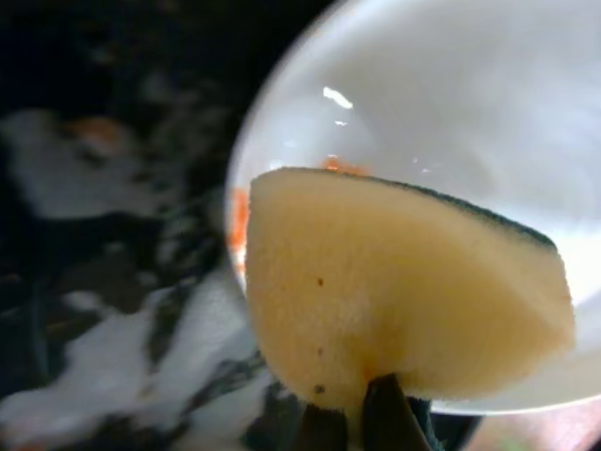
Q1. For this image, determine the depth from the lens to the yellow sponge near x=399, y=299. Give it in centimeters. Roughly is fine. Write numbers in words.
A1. Seven centimetres

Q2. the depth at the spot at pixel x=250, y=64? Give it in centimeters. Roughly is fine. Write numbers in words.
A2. Fifteen centimetres

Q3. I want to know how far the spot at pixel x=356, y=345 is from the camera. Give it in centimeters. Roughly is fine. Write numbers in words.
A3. Eight centimetres

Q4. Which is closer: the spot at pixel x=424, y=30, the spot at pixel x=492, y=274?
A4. The spot at pixel x=492, y=274

